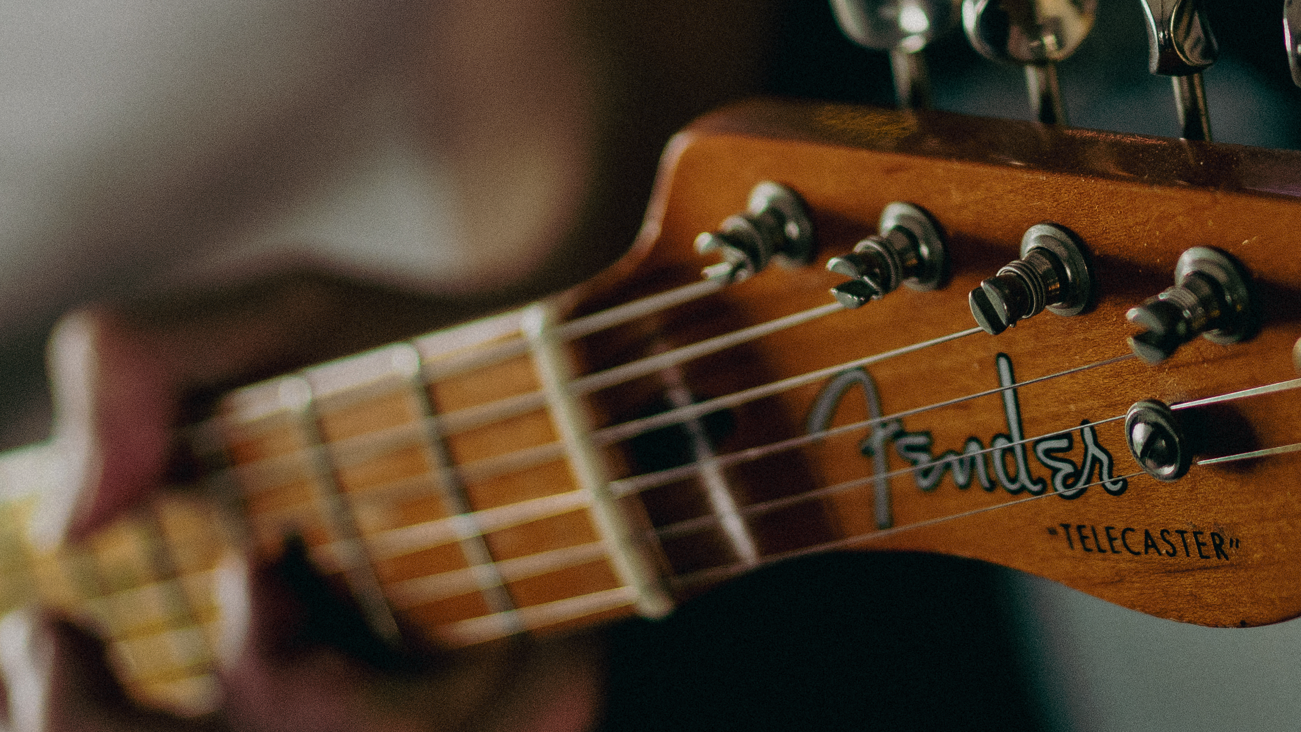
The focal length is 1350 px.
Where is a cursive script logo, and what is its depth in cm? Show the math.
Location: (972, 450)
Endpoints: (805, 421), (1125, 481)
Span in pixels = sqrt((1125 - 805)^2 + (481 - 421)^2) = 326 px
True span ≈ 4.2 cm
Depth = focal length * true span / span in pixels = 1350 * 4.2 / 326 = 17.4 cm
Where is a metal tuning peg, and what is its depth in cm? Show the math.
Location: (1036, 281)
Endpoints: (976, 319), (1084, 249)
Span in pixels = sqrt((1084 - 976)^2 + (319 - 249)^2) = 129 px
True span ≈ 1.5 cm
Depth = focal length * true span / span in pixels = 1350 * 1.5 / 129 = 15.7 cm
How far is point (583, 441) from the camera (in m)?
0.217
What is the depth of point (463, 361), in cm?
22.7
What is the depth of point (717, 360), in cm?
20.0
